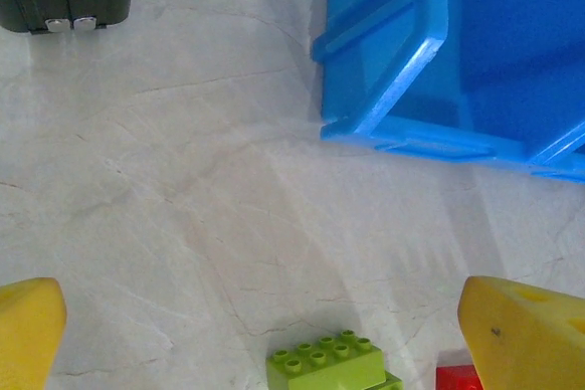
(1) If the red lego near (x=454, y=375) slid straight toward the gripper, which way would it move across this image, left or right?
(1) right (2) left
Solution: (2)
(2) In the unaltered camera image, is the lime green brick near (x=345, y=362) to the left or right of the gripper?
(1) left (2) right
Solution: (2)
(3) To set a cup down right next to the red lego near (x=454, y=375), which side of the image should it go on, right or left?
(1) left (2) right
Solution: (2)
